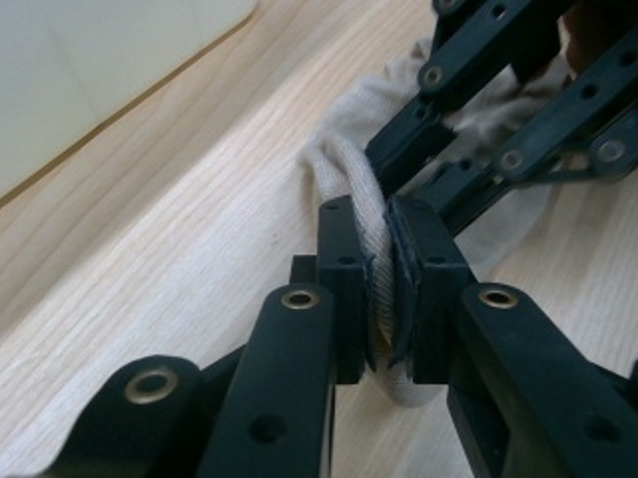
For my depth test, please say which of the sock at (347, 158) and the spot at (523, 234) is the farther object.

the spot at (523, 234)

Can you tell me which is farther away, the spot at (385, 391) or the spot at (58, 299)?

the spot at (58, 299)

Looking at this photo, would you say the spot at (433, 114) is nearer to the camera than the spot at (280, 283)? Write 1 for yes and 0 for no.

1

